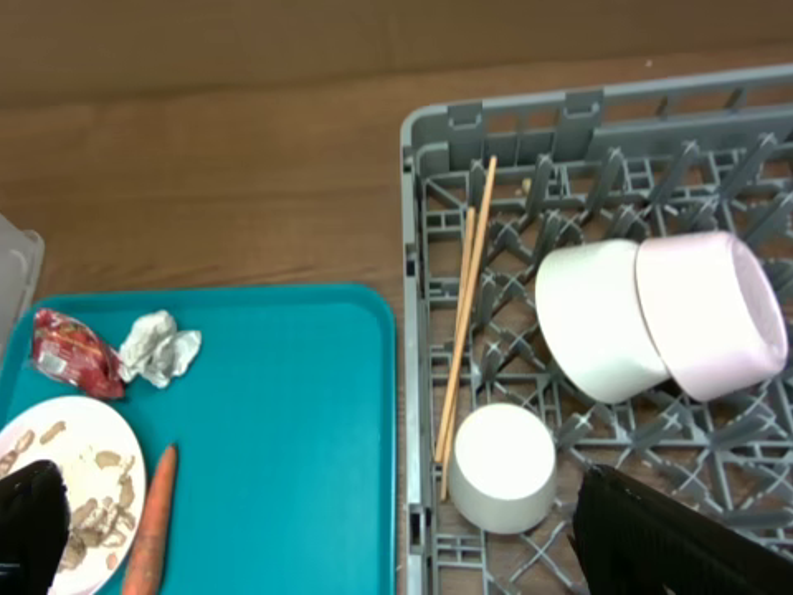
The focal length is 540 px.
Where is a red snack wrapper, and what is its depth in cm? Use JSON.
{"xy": [71, 356], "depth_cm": 54.0}
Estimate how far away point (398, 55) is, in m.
0.603
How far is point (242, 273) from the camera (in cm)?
56.1
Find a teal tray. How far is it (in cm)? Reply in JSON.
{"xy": [275, 415], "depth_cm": 48.5}
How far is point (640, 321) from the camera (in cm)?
34.2
